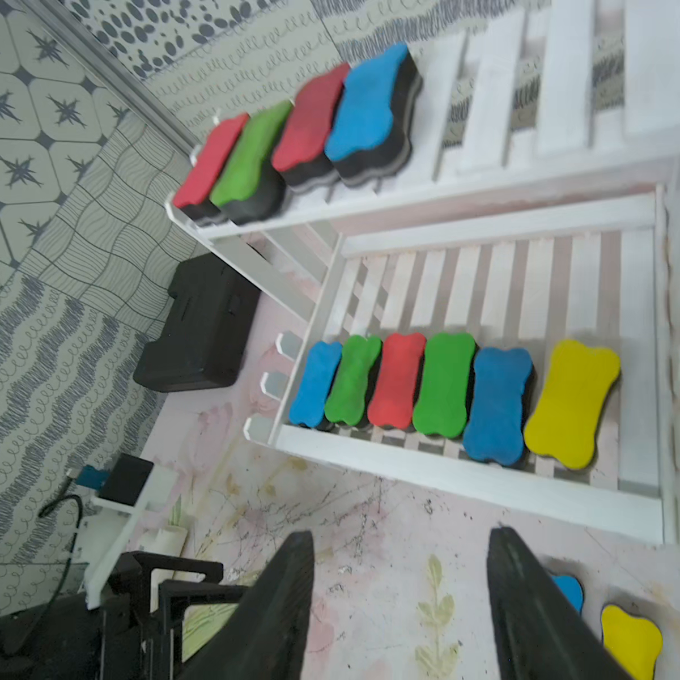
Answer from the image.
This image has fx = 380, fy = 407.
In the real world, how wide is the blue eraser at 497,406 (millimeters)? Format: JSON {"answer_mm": 33}
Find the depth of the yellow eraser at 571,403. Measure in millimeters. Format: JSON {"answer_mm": 224}
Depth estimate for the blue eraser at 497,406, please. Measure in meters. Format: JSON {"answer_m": 0.242}
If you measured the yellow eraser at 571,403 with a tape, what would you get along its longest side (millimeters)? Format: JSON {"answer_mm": 66}
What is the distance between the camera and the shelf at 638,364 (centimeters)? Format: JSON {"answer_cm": 23.4}
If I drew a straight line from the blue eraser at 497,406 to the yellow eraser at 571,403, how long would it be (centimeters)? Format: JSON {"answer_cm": 4.3}
